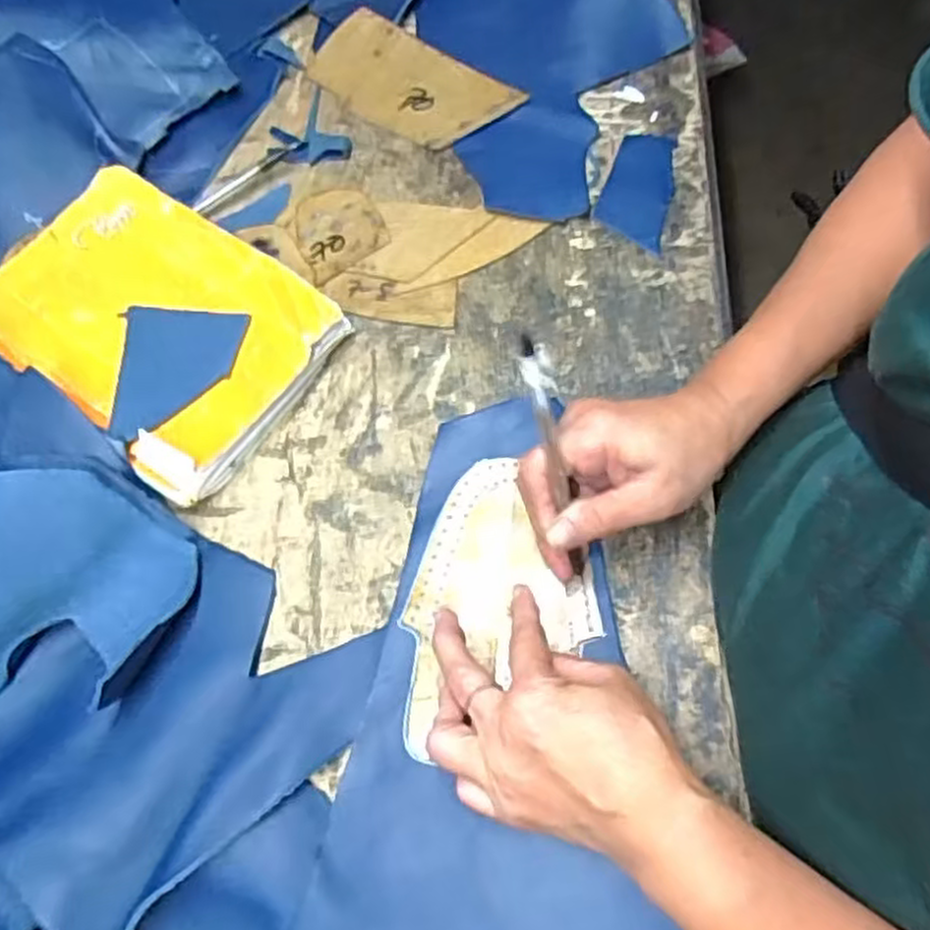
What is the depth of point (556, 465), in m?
0.355
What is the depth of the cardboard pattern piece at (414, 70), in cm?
54.8
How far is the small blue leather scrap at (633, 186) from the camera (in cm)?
51.4
